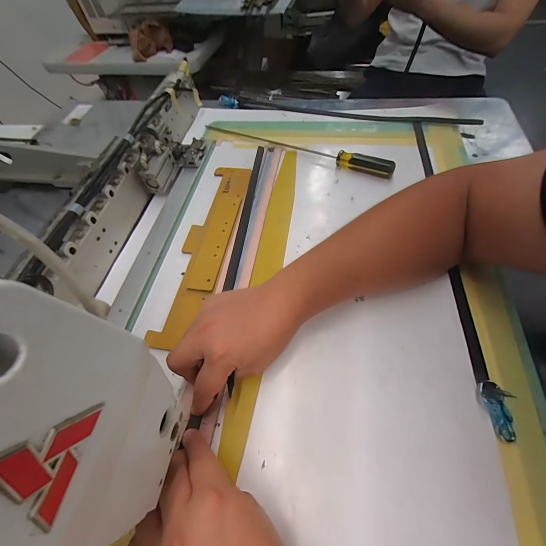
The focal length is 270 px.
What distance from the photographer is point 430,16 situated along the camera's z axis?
0.620 meters

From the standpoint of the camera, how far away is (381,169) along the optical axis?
1.431 ft

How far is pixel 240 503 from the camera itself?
0.624ft

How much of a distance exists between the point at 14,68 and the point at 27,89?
0.341ft

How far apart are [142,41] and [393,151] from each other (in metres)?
1.224

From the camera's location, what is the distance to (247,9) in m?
1.050

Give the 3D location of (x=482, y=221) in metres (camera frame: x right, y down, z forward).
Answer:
(0.205, -0.050, 0.268)

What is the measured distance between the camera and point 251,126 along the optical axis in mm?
554

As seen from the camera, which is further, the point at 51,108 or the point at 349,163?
the point at 51,108

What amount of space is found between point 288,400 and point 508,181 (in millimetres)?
299

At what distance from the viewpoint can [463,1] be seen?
622 millimetres

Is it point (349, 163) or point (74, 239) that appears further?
point (349, 163)

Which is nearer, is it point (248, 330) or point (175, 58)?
point (248, 330)

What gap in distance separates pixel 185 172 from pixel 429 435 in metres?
0.507

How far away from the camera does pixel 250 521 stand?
0.609 ft

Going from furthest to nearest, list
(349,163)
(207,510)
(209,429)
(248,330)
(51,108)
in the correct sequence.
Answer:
(51,108) > (349,163) > (209,429) > (248,330) > (207,510)

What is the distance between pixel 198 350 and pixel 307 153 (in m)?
0.398

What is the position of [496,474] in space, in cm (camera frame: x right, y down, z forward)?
(19.3, 17.3, 23.6)

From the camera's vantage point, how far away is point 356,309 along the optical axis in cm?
32.4

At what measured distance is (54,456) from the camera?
93 millimetres

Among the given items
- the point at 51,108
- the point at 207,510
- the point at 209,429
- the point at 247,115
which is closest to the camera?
the point at 207,510

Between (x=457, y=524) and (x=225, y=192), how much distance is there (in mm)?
473

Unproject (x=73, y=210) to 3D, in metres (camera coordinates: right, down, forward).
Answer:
(-0.248, -0.078, 0.342)
